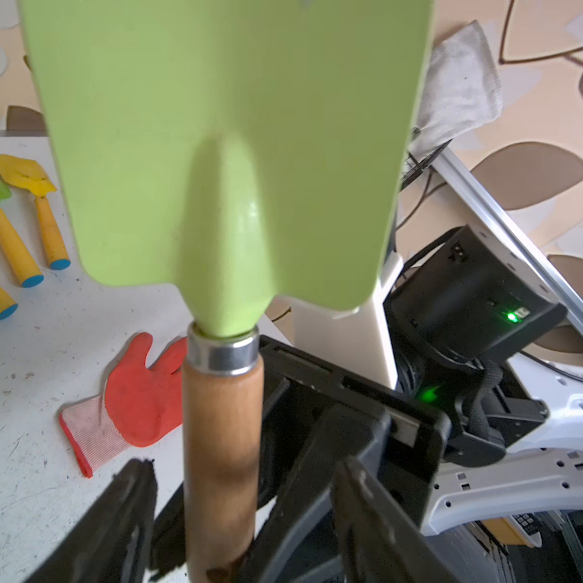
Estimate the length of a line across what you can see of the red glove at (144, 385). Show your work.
Actual size ≈ 13.7 cm
Endpoints: (140, 447), (148, 333)
Apparent size = sqrt((148 - 140)^2 + (447 - 333)^2) = 114 px
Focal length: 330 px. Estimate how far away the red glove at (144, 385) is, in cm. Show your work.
Distance from the camera = focal length * actual size / apparent size = 330 * 13.7 / 114 = 39.7 cm
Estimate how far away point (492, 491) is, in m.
0.35
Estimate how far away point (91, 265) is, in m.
0.07
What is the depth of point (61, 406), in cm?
35.3
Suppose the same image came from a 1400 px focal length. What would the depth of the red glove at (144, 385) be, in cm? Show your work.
Distance from the camera = focal length * actual size / apparent size = 1400 * 13.7 / 114 = 168.2 cm
